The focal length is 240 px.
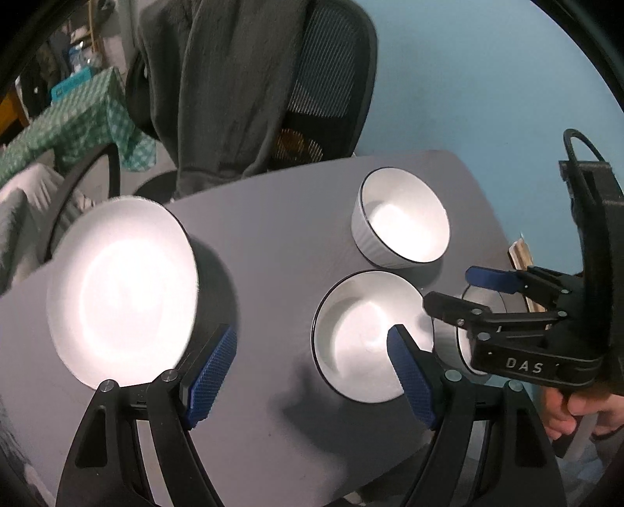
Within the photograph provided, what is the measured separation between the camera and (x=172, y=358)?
163 millimetres

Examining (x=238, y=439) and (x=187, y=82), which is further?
(x=187, y=82)

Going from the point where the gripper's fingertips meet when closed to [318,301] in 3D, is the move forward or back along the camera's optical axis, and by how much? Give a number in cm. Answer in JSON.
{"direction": "forward", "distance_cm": 9.9}

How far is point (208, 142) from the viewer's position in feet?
1.222

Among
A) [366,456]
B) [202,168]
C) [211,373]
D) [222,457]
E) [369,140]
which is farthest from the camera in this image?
[369,140]

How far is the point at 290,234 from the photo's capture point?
0.245 m

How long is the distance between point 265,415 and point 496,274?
0.766 feet

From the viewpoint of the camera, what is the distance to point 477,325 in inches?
3.91

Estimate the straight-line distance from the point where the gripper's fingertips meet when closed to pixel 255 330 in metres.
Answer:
0.096

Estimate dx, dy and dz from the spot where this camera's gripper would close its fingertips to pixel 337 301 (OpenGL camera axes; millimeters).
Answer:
(24, 0, -78)

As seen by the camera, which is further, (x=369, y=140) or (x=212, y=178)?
(x=369, y=140)

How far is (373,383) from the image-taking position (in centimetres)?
19.0

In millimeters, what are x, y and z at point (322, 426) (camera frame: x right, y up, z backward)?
(12, -158, -191)

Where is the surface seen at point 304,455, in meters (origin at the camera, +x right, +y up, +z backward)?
(-0.006, -0.188, -0.176)

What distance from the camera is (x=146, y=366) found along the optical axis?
160 millimetres

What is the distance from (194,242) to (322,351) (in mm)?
161

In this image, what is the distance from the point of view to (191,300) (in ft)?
0.560

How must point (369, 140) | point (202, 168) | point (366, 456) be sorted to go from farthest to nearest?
point (369, 140) → point (202, 168) → point (366, 456)

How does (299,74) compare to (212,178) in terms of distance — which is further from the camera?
(212,178)

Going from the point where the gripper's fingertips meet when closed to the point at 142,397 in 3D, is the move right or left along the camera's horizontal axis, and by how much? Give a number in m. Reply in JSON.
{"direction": "left", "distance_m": 0.061}

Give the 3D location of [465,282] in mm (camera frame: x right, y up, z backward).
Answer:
(221, -29, -286)

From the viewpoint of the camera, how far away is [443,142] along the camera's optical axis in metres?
0.398

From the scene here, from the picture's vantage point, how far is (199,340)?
0.629 ft

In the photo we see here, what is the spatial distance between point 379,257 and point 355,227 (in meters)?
0.038

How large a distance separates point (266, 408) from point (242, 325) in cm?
8.2

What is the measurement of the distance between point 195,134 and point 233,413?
1.440ft

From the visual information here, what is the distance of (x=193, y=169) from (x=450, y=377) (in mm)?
519
